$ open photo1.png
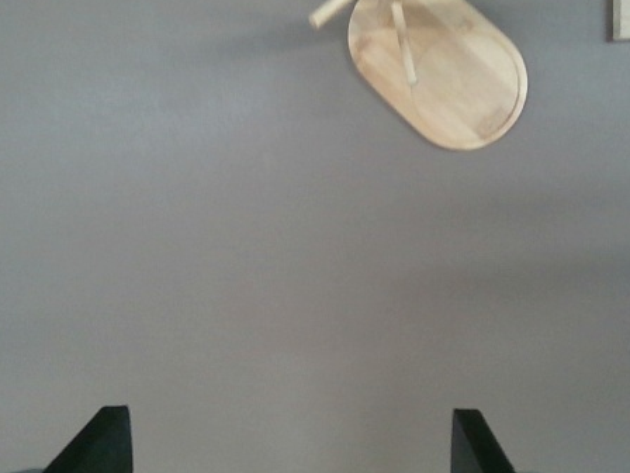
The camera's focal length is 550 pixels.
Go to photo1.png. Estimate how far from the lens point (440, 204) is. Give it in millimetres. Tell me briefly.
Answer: The z-distance from the camera to point (440, 204) is 636 mm.
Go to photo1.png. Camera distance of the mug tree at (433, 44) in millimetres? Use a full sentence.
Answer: From the lens, the mug tree at (433, 44) is about 596 mm away.
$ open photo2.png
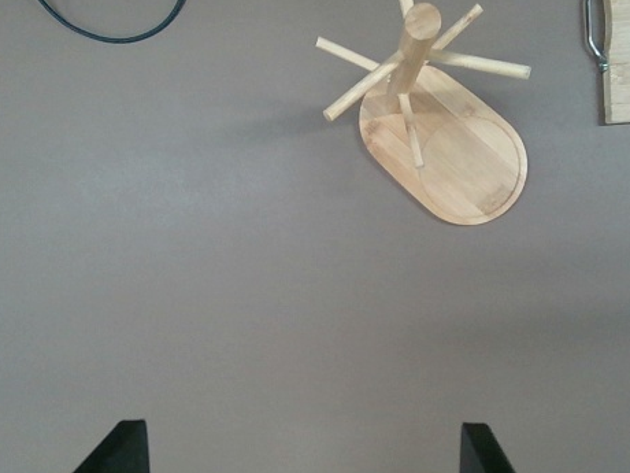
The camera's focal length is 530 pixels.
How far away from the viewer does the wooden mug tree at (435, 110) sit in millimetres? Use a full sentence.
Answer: Along the camera's viewing axis, the wooden mug tree at (435, 110) is 626 mm out.
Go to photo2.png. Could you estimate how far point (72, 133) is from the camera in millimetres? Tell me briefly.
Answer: The distance between the lens and point (72, 133) is 678 mm.
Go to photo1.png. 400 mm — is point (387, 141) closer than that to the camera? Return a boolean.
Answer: False
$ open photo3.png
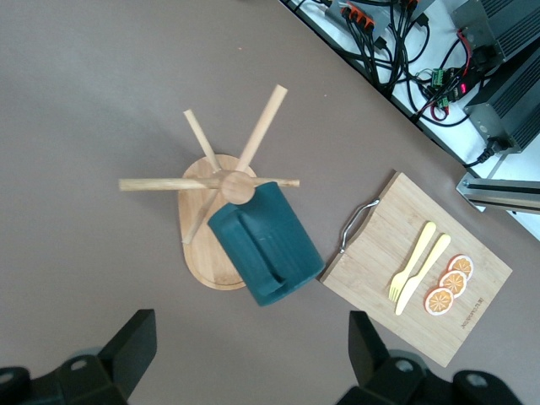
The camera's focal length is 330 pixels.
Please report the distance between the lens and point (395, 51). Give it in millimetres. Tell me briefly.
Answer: Point (395, 51) lies at roughly 549 mm from the camera.
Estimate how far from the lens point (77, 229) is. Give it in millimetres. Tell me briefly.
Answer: The distance between the lens and point (77, 229) is 484 mm.
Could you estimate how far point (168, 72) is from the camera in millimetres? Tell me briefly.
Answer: Point (168, 72) has a depth from the camera of 487 mm.
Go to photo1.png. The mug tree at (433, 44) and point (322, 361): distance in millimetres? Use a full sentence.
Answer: The mug tree at (433, 44) and point (322, 361) sit about 395 mm from each other.
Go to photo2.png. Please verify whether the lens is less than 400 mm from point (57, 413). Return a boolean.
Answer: False
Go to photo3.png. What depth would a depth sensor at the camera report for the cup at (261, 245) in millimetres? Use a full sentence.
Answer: By my estimate, the cup at (261, 245) is 281 mm from the camera.
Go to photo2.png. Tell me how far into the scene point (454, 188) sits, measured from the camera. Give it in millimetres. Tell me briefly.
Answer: Point (454, 188) appears at a camera distance of 630 mm.
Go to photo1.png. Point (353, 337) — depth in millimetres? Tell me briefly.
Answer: By my estimate, point (353, 337) is 672 mm from the camera.
